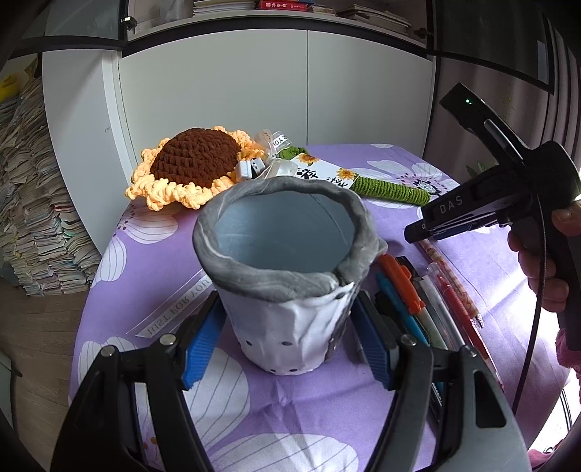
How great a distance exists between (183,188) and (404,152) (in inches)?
18.82

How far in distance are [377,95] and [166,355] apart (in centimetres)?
81.2

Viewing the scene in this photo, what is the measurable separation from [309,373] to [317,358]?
0.024 meters

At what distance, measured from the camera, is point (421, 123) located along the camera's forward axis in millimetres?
706

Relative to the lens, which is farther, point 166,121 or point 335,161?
point 166,121

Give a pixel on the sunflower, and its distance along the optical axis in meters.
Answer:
(191, 167), 0.241 meters

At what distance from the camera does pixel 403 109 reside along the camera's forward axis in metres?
0.653

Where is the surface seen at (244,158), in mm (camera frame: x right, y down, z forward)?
(-59, -100, 274)

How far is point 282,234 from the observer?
0.360ft

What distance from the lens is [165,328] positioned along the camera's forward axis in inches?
5.67

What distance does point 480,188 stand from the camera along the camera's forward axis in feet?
0.320

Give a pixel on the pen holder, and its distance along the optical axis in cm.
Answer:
[286, 288], 6.0 cm

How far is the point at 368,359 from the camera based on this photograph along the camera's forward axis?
8.7 cm

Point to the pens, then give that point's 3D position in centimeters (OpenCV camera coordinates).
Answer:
[429,302], at (11.5, 5.5, 15.4)

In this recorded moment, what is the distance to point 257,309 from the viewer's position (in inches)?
2.66

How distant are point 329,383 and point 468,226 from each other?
0.188m

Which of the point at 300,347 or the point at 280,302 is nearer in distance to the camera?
the point at 280,302

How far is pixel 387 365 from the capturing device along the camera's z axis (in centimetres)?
6.6

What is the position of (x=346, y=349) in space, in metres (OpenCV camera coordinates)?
(0.038, 0.077, 0.135)

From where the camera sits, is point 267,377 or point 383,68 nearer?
point 267,377
